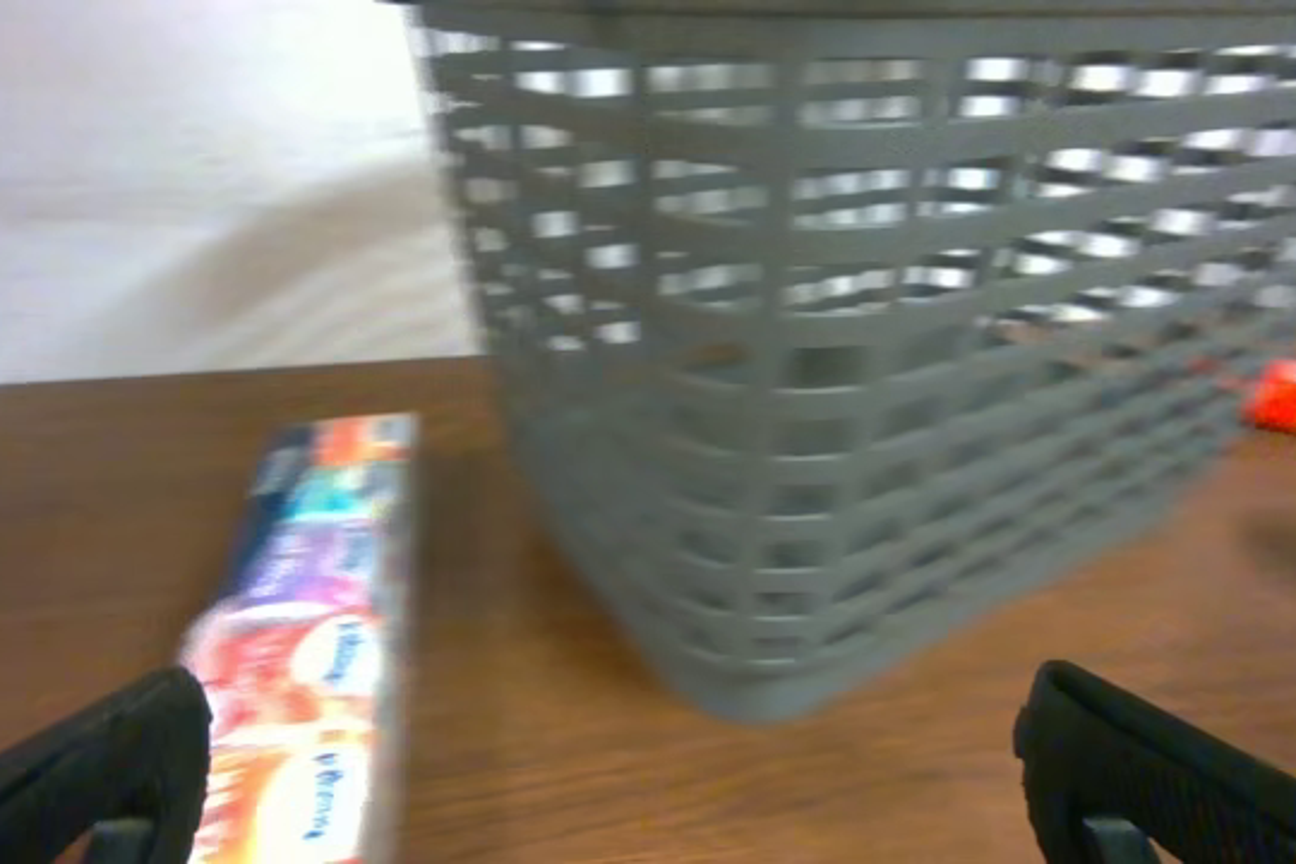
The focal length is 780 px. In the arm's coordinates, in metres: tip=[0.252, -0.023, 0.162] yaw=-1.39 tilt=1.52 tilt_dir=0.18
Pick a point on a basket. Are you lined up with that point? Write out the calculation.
Basket: at (898, 260)
Where the gripper would land, going straight down: below the image
Error right in the image ≈ 0.065 m
Error up in the image ≈ 0.125 m
Image right, in the arm's axes = (cos(yaw), sin(yaw)) = (cos(-1.39), sin(-1.39)) = (0.180, -0.984)
Image up, in the arm's axes = (-sin(yaw), cos(yaw)) = (0.984, 0.180)
Move = error right × image right + error up × image up = 0.065 × (0.180, -0.984) + 0.125 × (0.984, 0.180) = (0.135, -0.041) m
New position = tip + move = (0.252, -0.023) + (0.135, -0.041) = (0.387, -0.064) m
Distance to move = √(0.135² + (-0.041)²) = 0.141 m
Lined up (within 0.02 m)? 0.141 ≥ 0.02, so no
